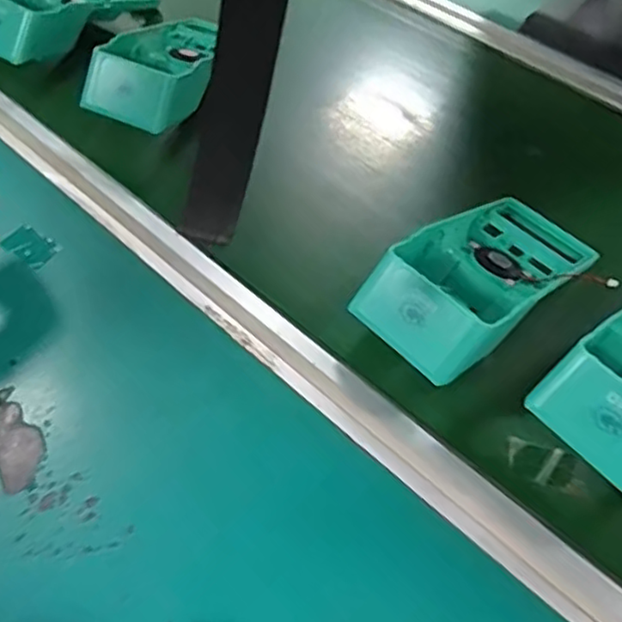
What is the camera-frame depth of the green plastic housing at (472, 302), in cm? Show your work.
Edge pixels: (388, 345), (539, 213)
Actual span parallel to the image plane ≈ 13.4 cm
Span in the image = √((539 − 388)² + (345 − 213)²) = 201 px
Focal length ≈ 640 px
Depth = focal length × actual span / span in the image = 640 × 13.4 / 201 = 42.7 cm
